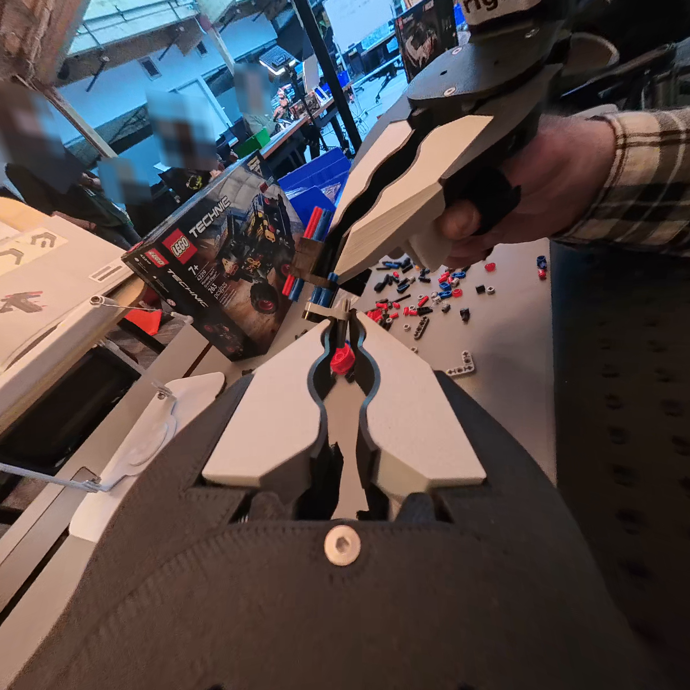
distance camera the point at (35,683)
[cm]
4
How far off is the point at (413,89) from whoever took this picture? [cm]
17
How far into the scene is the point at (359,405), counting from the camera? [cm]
28
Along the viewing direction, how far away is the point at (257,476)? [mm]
64
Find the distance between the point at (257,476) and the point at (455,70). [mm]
212
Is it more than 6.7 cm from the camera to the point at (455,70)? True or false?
True.
